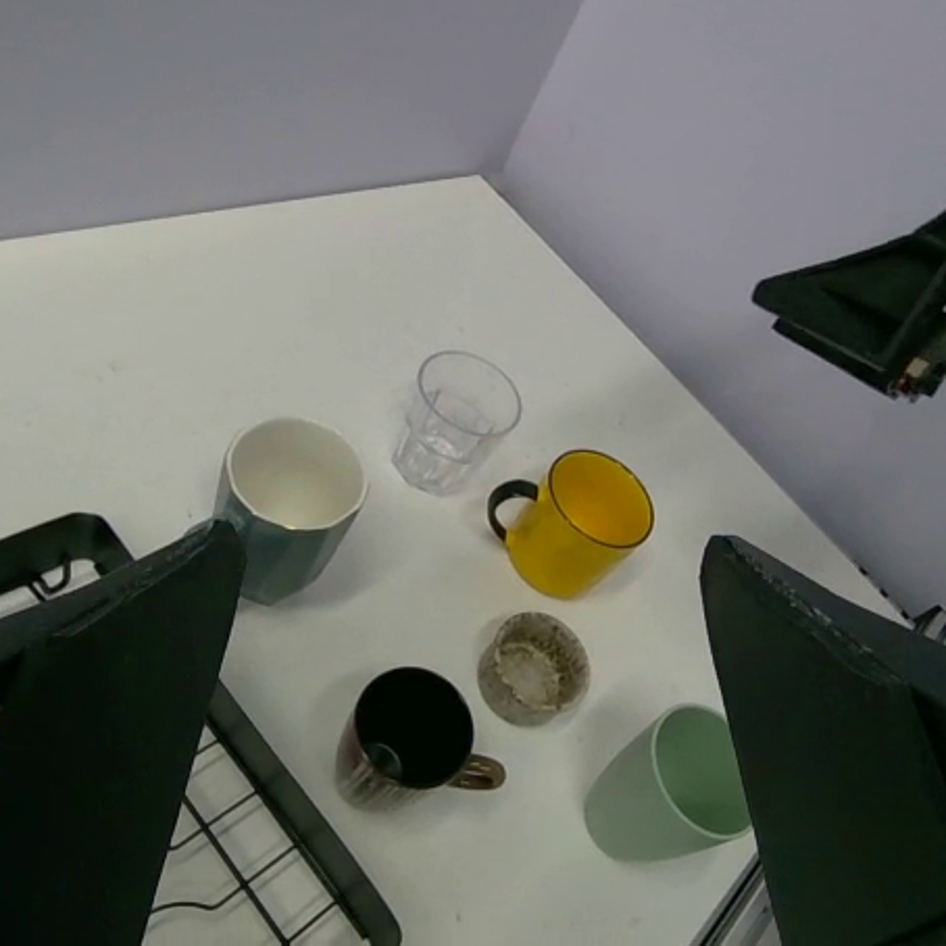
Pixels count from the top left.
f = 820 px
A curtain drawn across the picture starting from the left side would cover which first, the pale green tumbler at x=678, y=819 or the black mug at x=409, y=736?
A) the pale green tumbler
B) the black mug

B

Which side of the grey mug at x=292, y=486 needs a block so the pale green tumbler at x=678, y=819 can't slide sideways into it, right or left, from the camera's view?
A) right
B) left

A

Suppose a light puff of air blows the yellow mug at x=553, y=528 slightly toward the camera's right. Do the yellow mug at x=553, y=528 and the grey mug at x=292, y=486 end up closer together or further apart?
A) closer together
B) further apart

B

